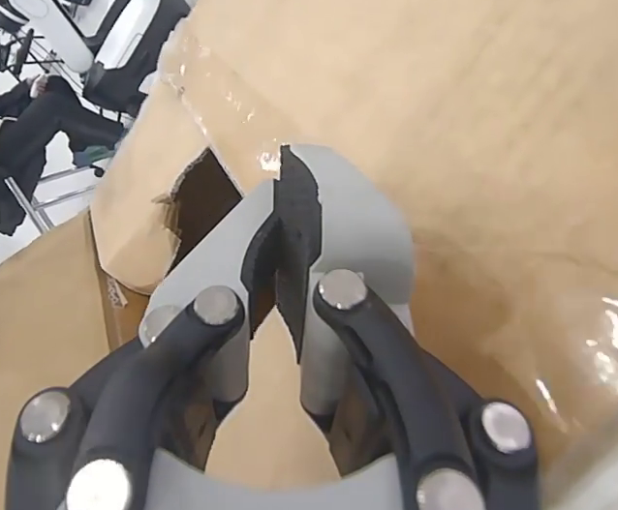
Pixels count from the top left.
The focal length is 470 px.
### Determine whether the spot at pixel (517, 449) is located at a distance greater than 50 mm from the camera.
Yes.

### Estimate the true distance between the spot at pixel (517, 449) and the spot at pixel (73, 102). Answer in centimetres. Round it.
234 cm.

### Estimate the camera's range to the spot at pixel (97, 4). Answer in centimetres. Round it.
363 cm.

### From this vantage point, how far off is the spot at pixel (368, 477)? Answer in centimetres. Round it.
7 cm.

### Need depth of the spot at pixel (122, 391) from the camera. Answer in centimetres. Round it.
7 cm.

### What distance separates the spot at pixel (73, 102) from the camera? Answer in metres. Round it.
2.00 m.

